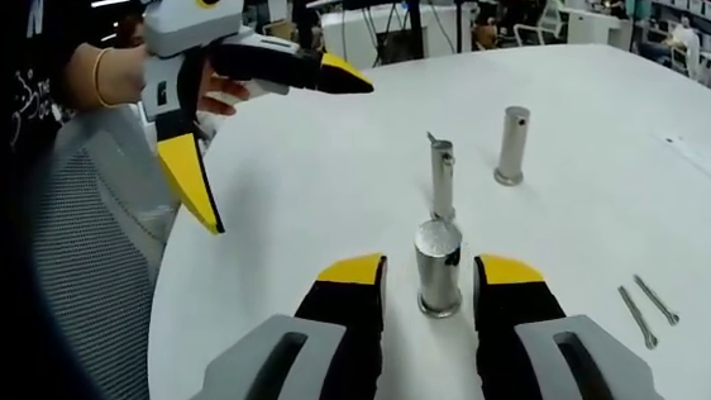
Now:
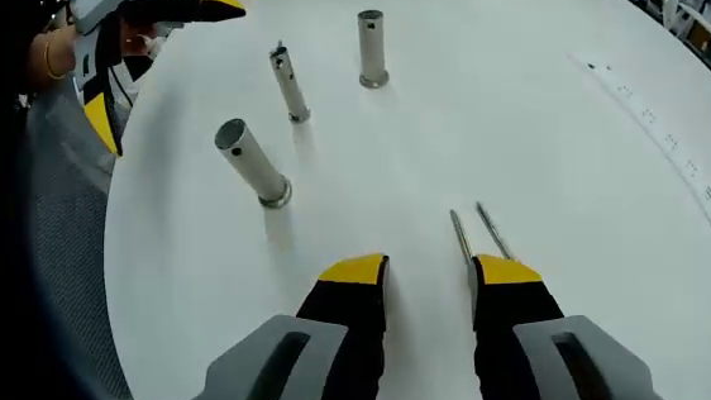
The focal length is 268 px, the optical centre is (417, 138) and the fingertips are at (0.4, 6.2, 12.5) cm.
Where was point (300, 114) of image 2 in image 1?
[446, 213]
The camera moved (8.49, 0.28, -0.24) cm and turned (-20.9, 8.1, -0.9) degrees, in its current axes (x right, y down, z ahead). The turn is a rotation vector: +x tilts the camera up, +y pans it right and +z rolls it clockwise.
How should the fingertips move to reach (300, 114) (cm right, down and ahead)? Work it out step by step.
In image 1: (446, 213)
Lens distortion: too large to triangulate
Estimated depth: about 19.4 cm
Right of the camera: about -9.1 cm
Down from the camera: about -1.8 cm
From the fingertips = (right, down, depth) - fingertips = (-9.1, -1.8, 19.4) - (0.4, 6.2, 12.5) = (-9.5, -8.0, 6.9) cm
Would the fingertips close on that exact spot? no
